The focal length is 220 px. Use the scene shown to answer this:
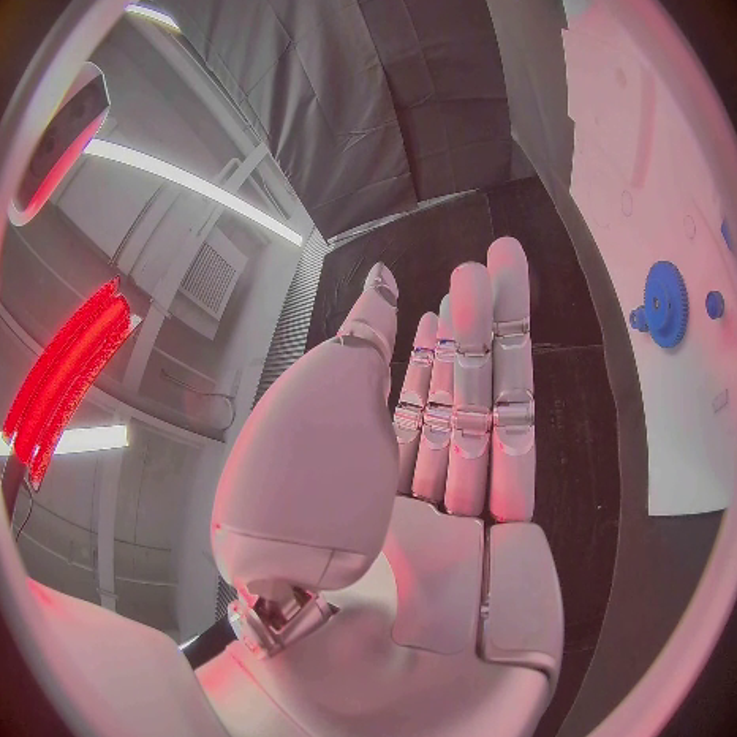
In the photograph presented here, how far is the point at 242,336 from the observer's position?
1821 mm

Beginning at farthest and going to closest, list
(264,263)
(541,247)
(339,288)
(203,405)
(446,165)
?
(264,263), (203,405), (339,288), (446,165), (541,247)

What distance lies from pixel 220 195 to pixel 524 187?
6.445 ft

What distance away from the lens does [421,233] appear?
1.012 meters

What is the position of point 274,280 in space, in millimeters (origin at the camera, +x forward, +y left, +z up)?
(2028, 966, 721)

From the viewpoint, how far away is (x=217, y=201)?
121.7 centimetres

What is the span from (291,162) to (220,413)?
5.357ft

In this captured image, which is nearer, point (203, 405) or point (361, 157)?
point (361, 157)

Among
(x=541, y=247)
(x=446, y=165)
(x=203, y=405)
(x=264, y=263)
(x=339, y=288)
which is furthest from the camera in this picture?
(x=264, y=263)

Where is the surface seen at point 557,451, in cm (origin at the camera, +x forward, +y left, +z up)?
(50.6, -59.3, -20.9)

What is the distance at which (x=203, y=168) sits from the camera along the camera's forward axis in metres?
1.325

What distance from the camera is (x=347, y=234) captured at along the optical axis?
1.373 metres

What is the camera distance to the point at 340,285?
124.0 centimetres

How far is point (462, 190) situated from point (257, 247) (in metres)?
2.221

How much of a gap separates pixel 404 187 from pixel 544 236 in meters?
0.721

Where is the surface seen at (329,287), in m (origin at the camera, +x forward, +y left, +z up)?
(1.300, 0.242, 0.408)

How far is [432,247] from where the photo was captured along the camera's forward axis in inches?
37.37

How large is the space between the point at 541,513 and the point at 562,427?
22.6 cm

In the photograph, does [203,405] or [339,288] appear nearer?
[339,288]

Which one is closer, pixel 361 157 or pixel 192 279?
pixel 361 157

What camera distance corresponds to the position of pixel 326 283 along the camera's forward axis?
1326 millimetres

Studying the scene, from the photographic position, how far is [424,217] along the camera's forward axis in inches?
40.56

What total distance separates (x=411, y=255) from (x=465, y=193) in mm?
416
